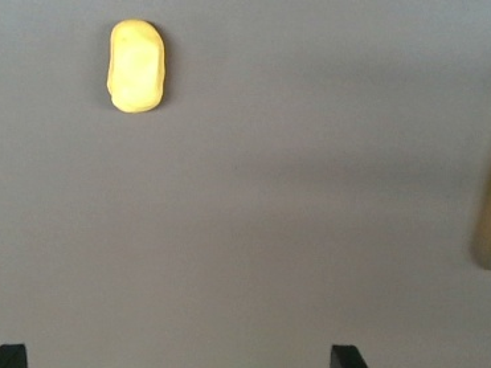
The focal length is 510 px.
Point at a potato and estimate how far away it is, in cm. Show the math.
Position in the image: (136, 66)
Edges: (136, 19), (136, 113)
Size in the image = 113 - 19 = 94 px
Physical size: about 9.2 cm
Distance = focal length * physical size / size in the image = 510 * 9.2 / 94 = 49.9 cm
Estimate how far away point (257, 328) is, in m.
0.640
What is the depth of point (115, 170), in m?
0.575
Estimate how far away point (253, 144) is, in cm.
56.4
